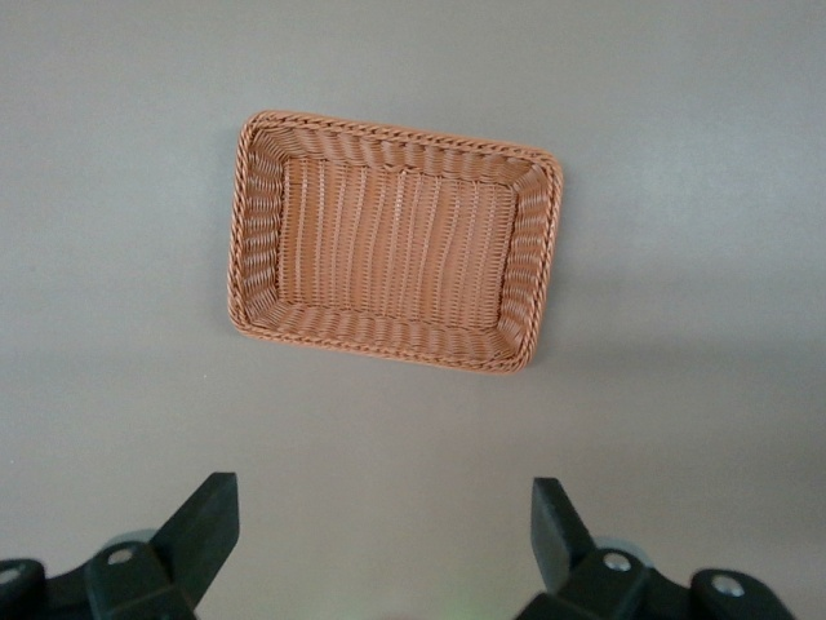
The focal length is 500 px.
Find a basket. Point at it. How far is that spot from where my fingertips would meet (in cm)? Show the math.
Where the fingertips would meet: pixel (385, 504), depth: about 16.4 cm
Basket: pixel (389, 242), depth: about 59.5 cm
Ahead = object depth - fingertip depth = 59.5 - 16.4 = 43.1 cm
Right of the fingertips: about -2.3 cm
Down from the fingertips: about -14.9 cm
Distance = sqrt(ahead^2 + right^2 + down^2) = sqrt(43.1^2 + (-2.3)^2 + (-14.9)^2) = 45.7 cm
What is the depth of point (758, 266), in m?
0.59
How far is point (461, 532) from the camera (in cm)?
65.8
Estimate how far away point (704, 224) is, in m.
0.59
